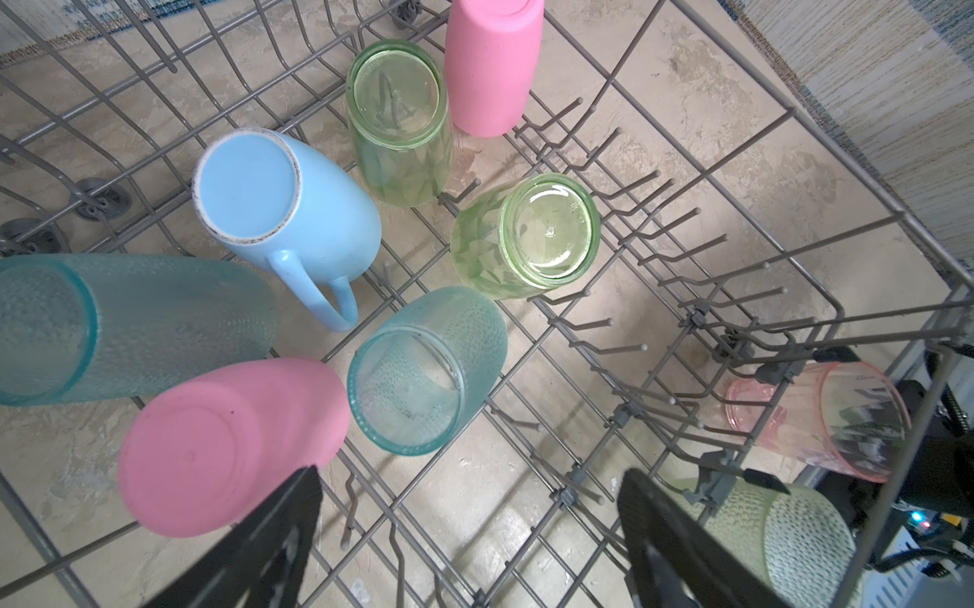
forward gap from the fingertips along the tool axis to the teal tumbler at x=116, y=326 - 6.6 centimeters
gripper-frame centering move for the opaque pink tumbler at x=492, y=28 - right: 2.0 centimeters, up: 13.3 centimeters
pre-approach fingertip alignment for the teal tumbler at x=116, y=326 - left: 15.0 centimeters, up: 1.0 centimeters
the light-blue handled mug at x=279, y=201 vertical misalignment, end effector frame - up: 4.9 centimeters
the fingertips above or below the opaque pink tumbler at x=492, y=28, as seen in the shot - below
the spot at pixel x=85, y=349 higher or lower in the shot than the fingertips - higher
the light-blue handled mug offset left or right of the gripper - left: 9.4 centimeters
